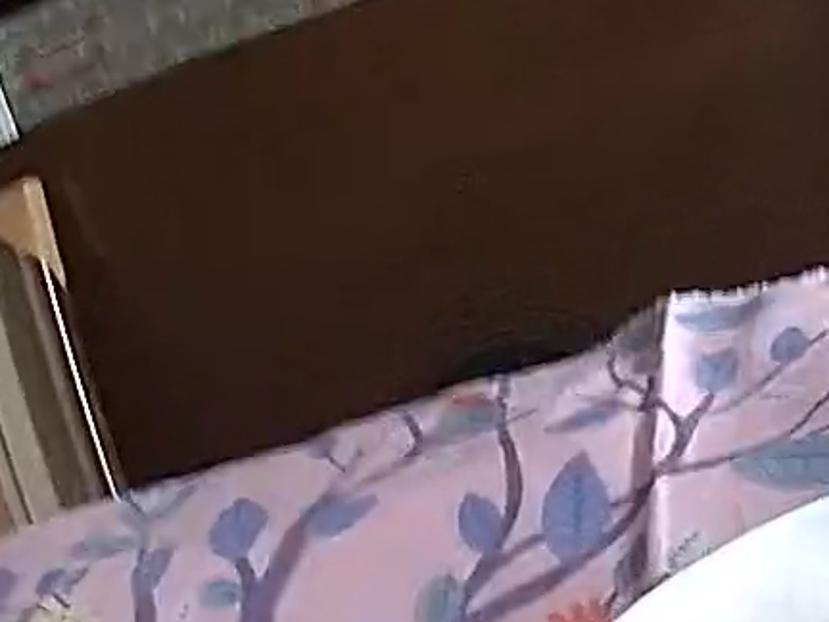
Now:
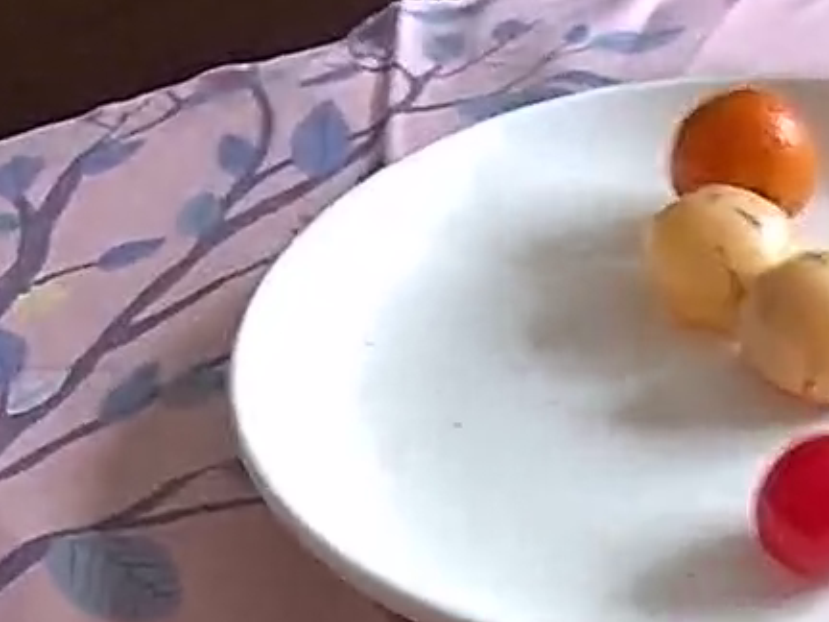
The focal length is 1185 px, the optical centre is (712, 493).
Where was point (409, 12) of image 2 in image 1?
[676, 316]
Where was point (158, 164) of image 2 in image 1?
[393, 529]
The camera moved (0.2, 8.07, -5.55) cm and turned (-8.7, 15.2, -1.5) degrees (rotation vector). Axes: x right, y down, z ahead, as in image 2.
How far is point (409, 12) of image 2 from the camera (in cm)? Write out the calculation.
Same point in image 1: (676, 316)
Lens distortion: too large to triangulate
Depth: about 53.4 cm
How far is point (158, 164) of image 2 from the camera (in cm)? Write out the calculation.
Same point in image 1: (393, 529)
Lens distortion: too large to triangulate
Depth: about 42.7 cm
